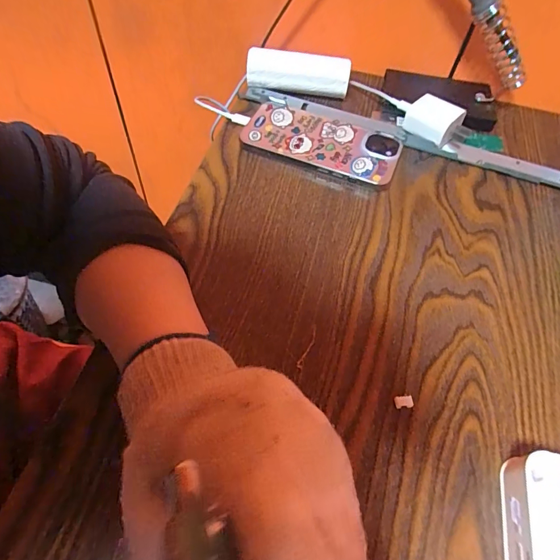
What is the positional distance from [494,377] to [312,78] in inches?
12.34

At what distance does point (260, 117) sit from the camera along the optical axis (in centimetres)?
37.8

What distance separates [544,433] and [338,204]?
0.217 meters

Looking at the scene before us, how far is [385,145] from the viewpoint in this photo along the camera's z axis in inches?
14.52

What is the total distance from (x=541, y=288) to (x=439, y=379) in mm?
121

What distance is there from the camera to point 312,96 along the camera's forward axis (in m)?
0.405

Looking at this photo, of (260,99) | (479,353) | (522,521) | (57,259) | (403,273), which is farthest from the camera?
(260,99)

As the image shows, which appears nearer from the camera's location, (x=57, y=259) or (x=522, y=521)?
(x=522, y=521)

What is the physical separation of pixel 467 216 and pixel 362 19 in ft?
0.835

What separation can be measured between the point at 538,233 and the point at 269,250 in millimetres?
228

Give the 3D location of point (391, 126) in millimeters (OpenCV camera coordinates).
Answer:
(108, -148, 388)

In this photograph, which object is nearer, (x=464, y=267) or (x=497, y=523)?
(x=497, y=523)

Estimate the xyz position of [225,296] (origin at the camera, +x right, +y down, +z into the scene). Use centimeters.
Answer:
(-3.8, 1.2, 28.2)

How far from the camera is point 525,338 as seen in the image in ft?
0.926

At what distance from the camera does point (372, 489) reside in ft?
0.740

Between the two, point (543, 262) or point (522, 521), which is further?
point (543, 262)

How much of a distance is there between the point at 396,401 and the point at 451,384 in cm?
4.1

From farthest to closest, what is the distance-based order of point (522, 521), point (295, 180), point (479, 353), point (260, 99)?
point (260, 99)
point (295, 180)
point (479, 353)
point (522, 521)

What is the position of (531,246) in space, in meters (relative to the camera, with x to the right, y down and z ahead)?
(0.207, -0.027, 0.330)

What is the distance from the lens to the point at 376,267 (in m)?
0.308

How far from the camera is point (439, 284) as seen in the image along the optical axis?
0.303m

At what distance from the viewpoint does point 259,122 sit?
37.5cm

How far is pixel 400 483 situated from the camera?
22.7 centimetres
